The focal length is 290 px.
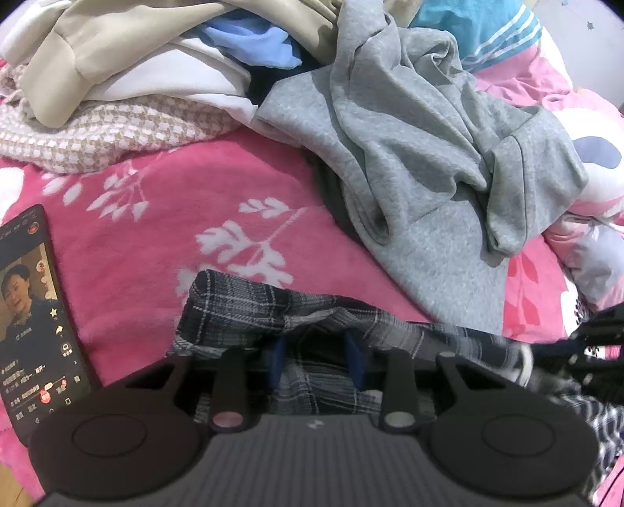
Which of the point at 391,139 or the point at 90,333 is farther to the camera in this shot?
the point at 391,139

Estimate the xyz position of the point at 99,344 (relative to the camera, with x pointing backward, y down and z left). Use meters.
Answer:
(-0.127, 0.043, 0.120)

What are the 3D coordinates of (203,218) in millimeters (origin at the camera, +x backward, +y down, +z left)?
(-194, -36, 78)

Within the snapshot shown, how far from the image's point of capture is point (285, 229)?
22.0 cm

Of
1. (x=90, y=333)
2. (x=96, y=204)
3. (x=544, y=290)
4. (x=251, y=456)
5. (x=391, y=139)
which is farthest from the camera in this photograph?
(x=544, y=290)

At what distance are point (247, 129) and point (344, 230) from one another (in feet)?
0.494

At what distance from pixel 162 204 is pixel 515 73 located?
25.15 inches

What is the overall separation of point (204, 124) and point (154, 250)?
0.142 meters

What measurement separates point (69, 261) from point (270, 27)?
250 millimetres

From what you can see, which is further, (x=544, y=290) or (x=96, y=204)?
(x=544, y=290)

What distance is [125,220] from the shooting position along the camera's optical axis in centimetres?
17.0

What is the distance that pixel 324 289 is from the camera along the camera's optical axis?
205 millimetres

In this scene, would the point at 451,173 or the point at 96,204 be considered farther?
the point at 451,173

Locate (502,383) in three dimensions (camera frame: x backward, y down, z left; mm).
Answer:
(-68, 34, -56)

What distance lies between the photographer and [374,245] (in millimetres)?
237

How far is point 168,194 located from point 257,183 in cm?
7.7

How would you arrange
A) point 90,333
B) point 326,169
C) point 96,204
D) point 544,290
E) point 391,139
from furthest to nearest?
1. point 544,290
2. point 326,169
3. point 391,139
4. point 96,204
5. point 90,333

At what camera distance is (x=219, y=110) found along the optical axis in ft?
0.779

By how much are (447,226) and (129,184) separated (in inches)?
11.40

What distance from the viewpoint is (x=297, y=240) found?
0.719ft

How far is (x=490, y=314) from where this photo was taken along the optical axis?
25.8cm

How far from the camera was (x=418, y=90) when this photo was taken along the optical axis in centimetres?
26.1

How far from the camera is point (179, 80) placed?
0.188 metres
